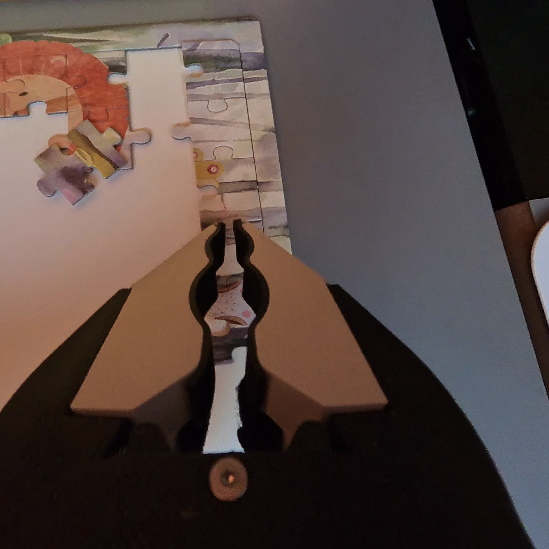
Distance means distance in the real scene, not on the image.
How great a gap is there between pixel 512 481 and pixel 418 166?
0.157 metres

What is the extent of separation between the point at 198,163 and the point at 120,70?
67 mm

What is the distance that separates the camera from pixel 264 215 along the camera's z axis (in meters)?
0.164

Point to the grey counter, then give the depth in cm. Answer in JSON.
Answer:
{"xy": [349, 77], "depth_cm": 17.8}

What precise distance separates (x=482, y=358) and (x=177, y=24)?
0.236 meters

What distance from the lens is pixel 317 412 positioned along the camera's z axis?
2.65 inches

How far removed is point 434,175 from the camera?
0.181m

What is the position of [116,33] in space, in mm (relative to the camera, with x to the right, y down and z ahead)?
(-87, -132, 158)

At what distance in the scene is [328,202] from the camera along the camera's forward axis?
0.171 meters

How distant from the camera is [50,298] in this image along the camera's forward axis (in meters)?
0.143

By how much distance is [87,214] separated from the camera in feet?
0.489

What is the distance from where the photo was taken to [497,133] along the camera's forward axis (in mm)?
192

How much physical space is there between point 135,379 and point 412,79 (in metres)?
0.204

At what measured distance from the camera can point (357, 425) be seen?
66 millimetres

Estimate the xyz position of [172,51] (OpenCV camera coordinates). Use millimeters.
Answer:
(-57, -123, 163)
